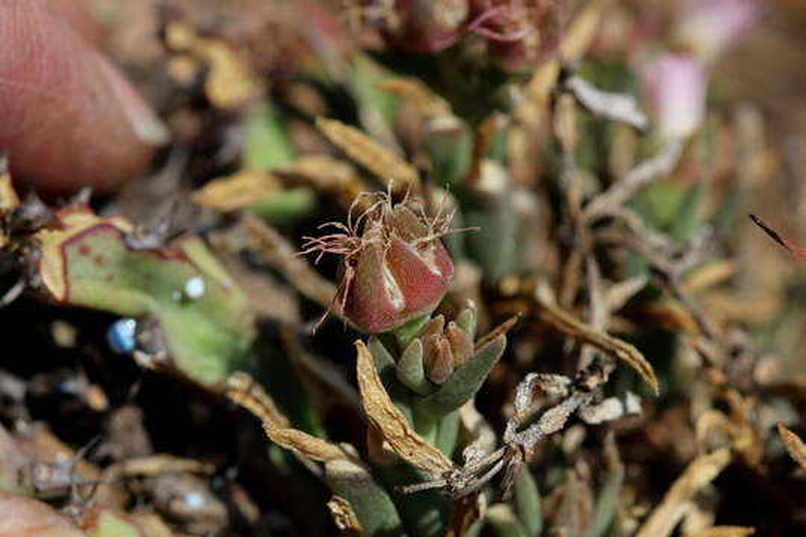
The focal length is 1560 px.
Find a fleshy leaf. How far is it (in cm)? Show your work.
Pixel: (151, 290)
Edge pixels: (39, 231), (251, 343)
Span in the image = sqrt((251 - 39)^2 + (343 - 231)^2) = 240 px
Actual span: about 1.9 cm
Distance from the camera = focal length * actual span / span in the image = 1560 * 1.9 / 240 = 12.3 cm
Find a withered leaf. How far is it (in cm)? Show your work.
Pixel: (394, 419)
Edge pixels: (355, 342), (435, 476)
Span in the image = sqrt((435 - 355)^2 + (476 - 342)^2) = 156 px
Actual span: about 1.1 cm
Distance from the camera = focal length * actual span / span in the image = 1560 * 1.1 / 156 = 11.0 cm
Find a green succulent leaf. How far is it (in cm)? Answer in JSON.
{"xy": [463, 381], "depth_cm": 10.7}
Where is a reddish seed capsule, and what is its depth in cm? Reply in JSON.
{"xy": [388, 264], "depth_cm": 10.4}
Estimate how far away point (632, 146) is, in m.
0.165
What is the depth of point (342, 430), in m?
0.131
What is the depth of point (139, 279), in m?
0.125
